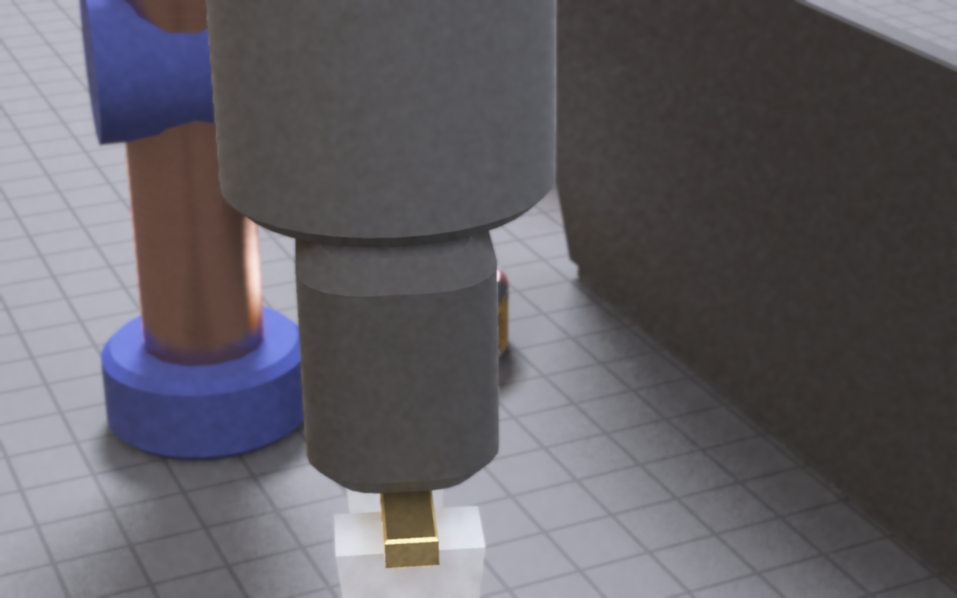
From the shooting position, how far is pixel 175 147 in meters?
0.66

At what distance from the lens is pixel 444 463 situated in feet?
1.07

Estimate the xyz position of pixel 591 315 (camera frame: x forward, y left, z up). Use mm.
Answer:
(823, -52, -7)

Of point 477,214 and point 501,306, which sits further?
point 501,306

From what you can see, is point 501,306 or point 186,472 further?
point 501,306

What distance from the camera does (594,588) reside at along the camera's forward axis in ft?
2.04

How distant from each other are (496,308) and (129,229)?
0.62 metres

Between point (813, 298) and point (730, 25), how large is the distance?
0.334 ft

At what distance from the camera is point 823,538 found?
64.9cm

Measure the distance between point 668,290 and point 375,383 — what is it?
45.5 cm

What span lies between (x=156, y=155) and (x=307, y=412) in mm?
356

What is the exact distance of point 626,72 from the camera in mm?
722

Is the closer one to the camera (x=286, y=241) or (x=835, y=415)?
(x=835, y=415)

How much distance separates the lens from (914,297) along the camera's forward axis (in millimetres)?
576

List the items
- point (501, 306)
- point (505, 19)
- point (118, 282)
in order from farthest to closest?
point (118, 282) → point (501, 306) → point (505, 19)

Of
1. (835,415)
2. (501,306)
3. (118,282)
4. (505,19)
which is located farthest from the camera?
(118,282)

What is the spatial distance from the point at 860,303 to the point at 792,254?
42mm

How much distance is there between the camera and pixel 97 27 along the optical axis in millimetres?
634

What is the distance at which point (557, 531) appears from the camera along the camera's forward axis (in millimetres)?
654

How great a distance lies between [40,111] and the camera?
109.0 cm

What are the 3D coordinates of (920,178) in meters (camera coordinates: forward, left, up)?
(0.548, -0.135, 0.037)

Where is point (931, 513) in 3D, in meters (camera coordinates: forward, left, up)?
(0.617, -0.156, -0.074)

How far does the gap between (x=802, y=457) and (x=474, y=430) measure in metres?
0.39
